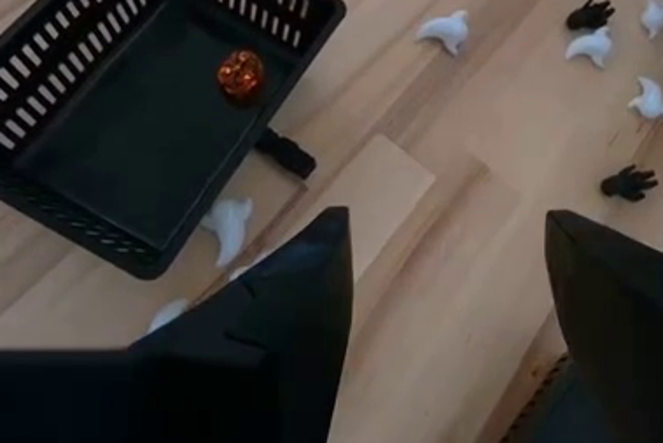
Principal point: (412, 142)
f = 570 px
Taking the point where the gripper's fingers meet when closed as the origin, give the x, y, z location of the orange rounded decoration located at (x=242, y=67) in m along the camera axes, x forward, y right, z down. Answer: (0.190, -0.100, -0.058)
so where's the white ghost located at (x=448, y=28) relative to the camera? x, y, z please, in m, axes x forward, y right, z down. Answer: (0.346, 0.023, -0.069)
